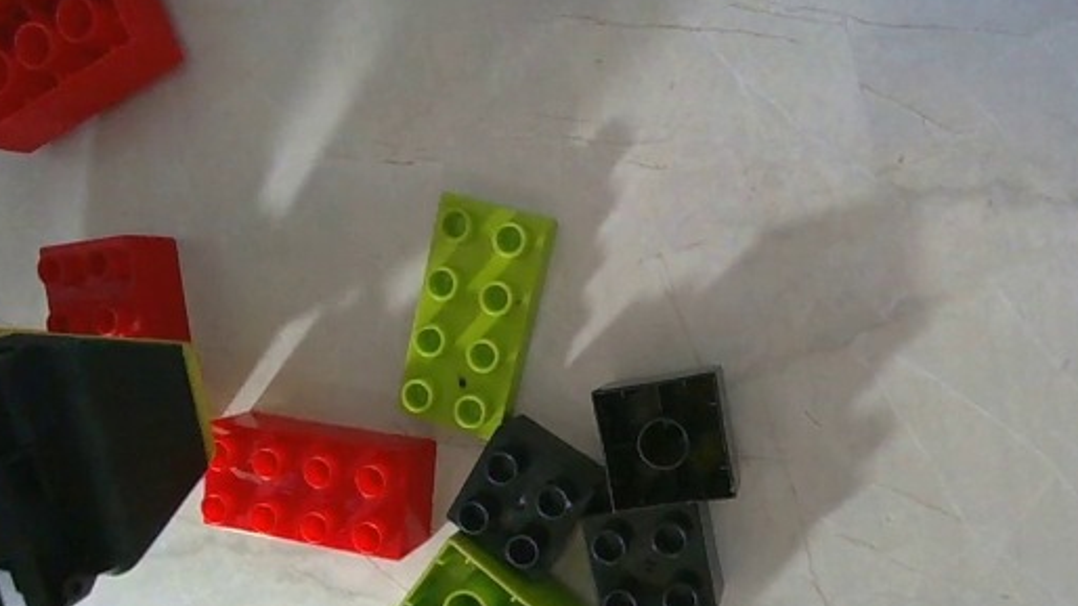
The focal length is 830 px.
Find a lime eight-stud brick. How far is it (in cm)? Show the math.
Pixel: (487, 248)
Opposite edges: (449, 427), (500, 208)
Size in the image = sqrt((500 - 449)^2 + (427 - 208)^2) = 225 px
Actual size: about 6.2 cm
Distance = focal length * actual size / size in the image = 830 * 6.2 / 225 = 22.9 cm
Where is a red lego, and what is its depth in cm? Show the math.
Pixel: (330, 485)
Opposite edges: (311, 542), (329, 426)
Size in the image = sqrt((329 - 311)^2 + (542 - 426)^2) = 117 px
Actual size: about 3.3 cm
Distance = focal length * actual size / size in the image = 830 * 3.3 / 117 = 23.4 cm
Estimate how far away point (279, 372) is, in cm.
25.2
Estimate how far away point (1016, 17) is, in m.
0.201
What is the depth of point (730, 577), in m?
0.231
